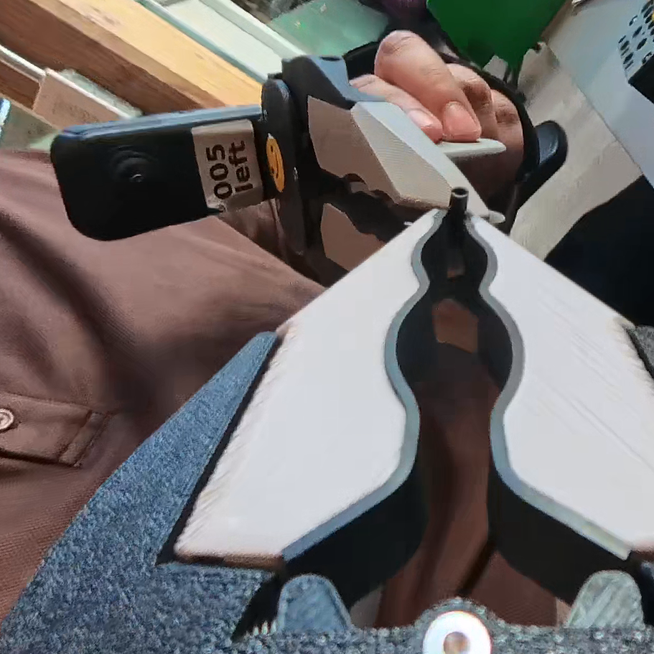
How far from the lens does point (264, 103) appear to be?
10.19 inches

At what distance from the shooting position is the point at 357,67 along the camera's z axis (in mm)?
272

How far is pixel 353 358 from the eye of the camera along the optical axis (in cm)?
9.2

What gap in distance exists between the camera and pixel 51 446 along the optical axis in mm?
271

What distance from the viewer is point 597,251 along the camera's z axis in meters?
0.367

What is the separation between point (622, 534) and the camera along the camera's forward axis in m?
0.061

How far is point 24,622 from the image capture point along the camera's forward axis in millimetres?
69

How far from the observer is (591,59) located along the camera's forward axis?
13.27 inches

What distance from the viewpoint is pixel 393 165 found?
166mm
